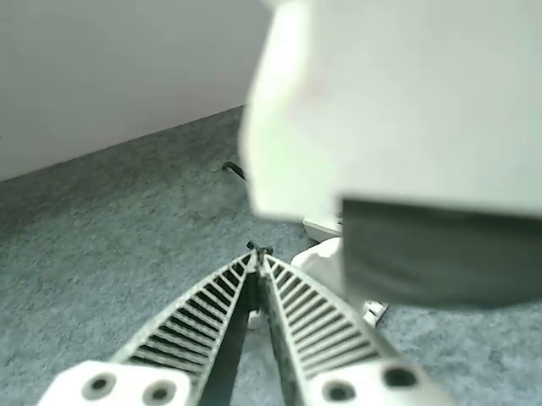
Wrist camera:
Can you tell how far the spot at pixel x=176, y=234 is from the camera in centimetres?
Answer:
Around 31.6 centimeters.
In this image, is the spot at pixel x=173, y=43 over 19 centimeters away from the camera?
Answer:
Yes.
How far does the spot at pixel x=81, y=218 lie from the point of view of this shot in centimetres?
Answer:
Around 37.7 centimeters.
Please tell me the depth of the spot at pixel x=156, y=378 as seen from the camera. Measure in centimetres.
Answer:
Around 7.1 centimeters.
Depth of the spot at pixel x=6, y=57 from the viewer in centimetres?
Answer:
Around 39.8 centimeters.
